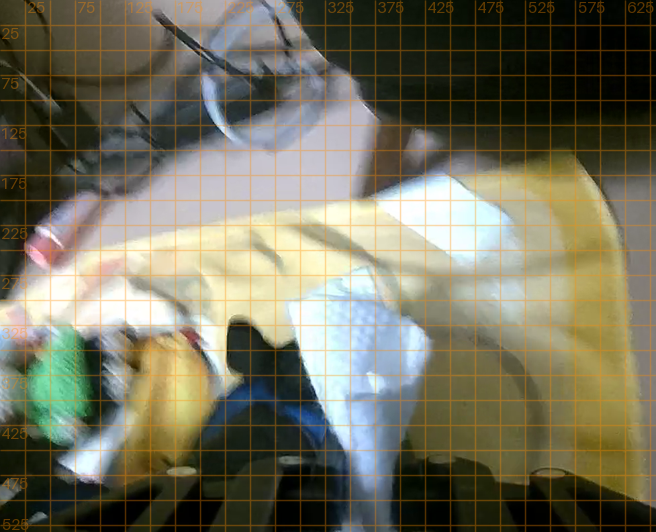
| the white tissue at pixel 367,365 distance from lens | 12.6 cm. |
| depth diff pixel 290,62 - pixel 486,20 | 26.7 cm. |
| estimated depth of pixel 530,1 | 13.4 cm. |
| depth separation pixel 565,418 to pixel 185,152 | 28.8 cm. |
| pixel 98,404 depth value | 24.2 cm. |
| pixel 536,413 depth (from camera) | 16.0 cm. |
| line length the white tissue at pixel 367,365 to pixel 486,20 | 11.6 cm. |
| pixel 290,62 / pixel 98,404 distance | 31.5 cm. |
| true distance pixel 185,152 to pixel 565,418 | 39.2 cm. |
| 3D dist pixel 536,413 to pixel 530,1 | 14.0 cm. |
